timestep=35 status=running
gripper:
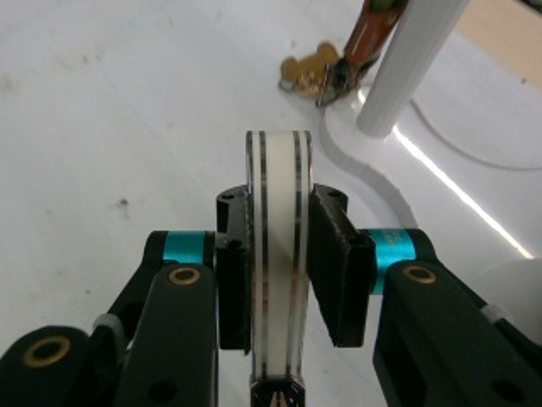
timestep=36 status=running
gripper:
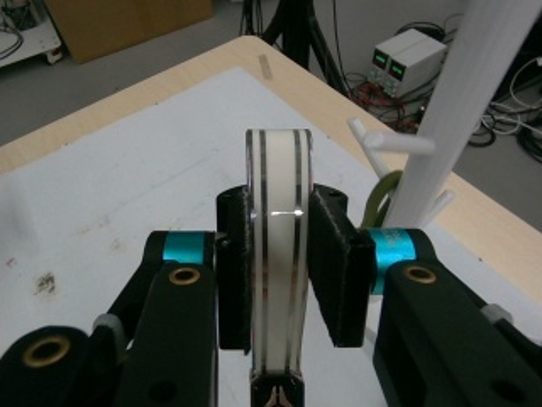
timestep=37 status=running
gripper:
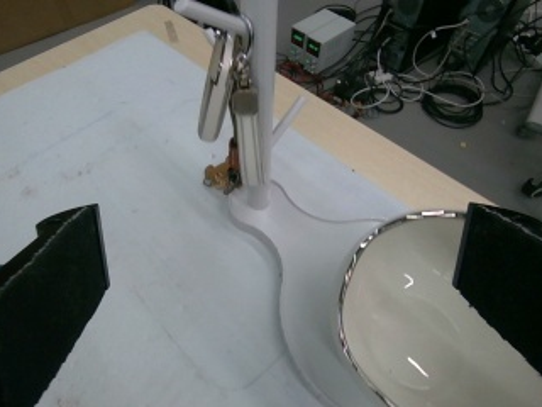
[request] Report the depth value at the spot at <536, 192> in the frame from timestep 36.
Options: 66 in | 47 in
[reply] 47 in
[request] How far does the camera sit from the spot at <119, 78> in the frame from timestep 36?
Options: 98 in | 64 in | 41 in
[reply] 64 in
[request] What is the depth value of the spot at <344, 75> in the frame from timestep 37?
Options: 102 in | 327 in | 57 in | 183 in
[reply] 57 in
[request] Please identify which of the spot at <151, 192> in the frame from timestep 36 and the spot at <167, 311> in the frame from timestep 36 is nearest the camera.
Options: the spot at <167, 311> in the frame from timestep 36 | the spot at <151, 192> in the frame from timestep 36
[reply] the spot at <167, 311> in the frame from timestep 36
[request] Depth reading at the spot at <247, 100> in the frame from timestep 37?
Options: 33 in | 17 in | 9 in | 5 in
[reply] 9 in
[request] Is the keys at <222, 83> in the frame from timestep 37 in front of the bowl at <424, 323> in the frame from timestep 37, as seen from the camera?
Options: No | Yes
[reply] Yes
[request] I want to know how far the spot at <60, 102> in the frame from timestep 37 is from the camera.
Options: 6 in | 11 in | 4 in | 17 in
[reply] 17 in
